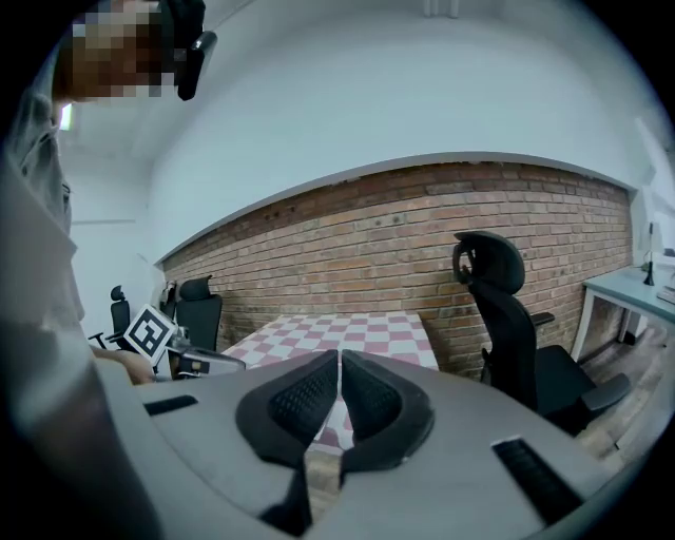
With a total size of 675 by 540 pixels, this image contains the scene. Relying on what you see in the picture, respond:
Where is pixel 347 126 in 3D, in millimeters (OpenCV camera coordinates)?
(37, -643, 566)

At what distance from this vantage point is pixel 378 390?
0.07m

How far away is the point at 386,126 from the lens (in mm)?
523

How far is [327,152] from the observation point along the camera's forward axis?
24.10 inches

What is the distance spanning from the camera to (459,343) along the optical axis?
67.6 cm

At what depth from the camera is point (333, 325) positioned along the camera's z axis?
73.1 centimetres

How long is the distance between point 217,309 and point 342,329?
2.635ft

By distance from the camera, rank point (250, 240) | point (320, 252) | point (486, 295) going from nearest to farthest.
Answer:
point (486, 295) < point (320, 252) < point (250, 240)

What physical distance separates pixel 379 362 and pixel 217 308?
3.683 feet

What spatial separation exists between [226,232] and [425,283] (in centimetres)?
134.9

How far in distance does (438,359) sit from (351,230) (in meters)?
0.83

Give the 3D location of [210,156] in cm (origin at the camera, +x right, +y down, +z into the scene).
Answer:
(-95.6, -84.6, 83.7)

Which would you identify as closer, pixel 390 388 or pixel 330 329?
pixel 390 388

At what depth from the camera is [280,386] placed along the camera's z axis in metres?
0.06

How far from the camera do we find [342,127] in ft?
1.88

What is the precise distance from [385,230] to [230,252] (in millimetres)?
1080

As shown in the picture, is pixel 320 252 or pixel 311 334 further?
pixel 320 252

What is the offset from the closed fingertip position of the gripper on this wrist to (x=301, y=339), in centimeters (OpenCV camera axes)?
(-15.5, 23.9, 53.1)

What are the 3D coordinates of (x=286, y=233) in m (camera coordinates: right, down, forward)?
(-0.305, -0.212, 0.881)

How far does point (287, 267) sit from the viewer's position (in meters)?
0.91

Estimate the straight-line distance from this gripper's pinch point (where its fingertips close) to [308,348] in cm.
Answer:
52.4

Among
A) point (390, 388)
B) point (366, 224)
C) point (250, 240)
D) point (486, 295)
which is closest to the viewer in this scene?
point (390, 388)

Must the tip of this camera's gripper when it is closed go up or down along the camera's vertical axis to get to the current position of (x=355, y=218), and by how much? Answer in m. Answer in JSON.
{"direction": "up", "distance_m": 0.305}

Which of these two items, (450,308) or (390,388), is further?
(450,308)

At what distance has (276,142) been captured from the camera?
67.3 cm

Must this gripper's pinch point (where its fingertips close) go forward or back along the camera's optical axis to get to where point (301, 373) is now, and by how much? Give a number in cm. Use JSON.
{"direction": "back", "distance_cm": 3.3}

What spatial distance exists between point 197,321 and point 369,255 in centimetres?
118.6
